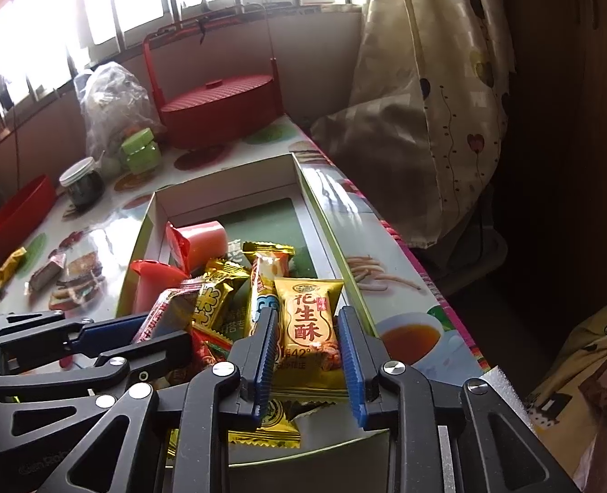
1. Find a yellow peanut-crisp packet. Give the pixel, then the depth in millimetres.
310,320, 116 mm
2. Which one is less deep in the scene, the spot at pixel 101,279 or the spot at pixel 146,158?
The spot at pixel 101,279.
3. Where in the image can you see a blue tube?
Not in this picture.
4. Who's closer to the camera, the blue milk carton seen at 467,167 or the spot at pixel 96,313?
Not in this picture.
